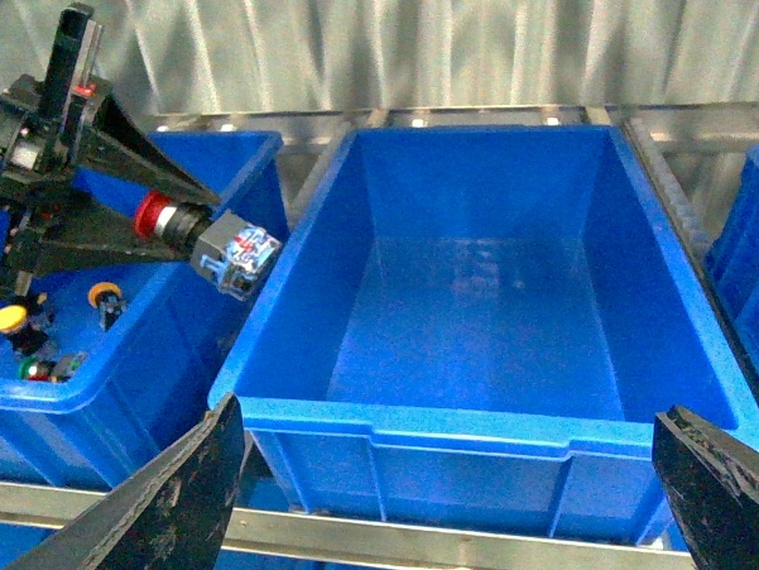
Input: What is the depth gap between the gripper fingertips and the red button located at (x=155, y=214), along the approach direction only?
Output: 19.1 cm
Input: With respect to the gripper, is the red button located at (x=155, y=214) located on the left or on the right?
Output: Left
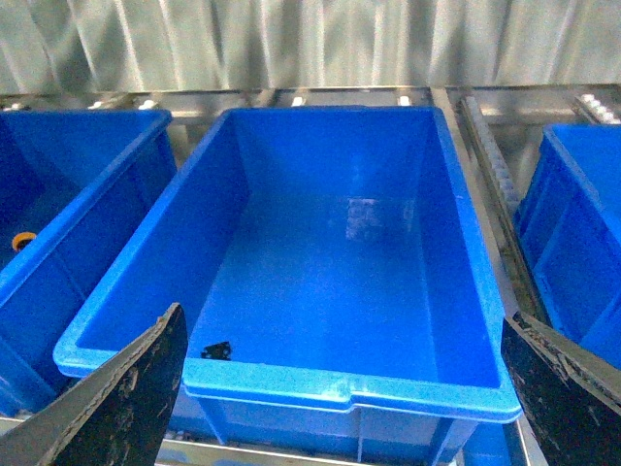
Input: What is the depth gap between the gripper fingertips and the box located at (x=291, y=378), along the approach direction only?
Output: 10.8 cm
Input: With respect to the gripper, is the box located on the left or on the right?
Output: Left
